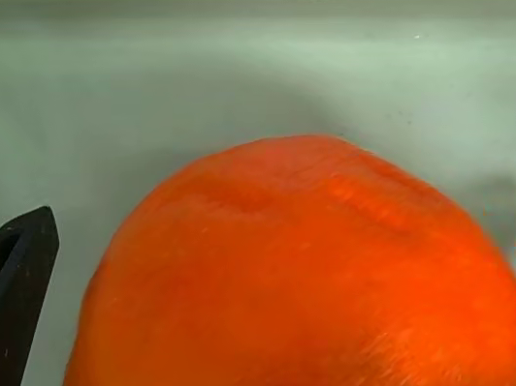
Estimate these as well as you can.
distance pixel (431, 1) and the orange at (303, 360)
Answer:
Approx. 97 millimetres
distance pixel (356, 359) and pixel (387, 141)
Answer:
Approx. 77 millimetres
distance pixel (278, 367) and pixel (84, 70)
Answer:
Approx. 94 millimetres
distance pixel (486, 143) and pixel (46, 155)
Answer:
Approx. 101 millimetres
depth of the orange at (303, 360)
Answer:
Approx. 79 millimetres
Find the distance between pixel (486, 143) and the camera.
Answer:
Approx. 147 millimetres
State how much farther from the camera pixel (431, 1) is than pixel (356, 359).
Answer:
Approx. 67 millimetres
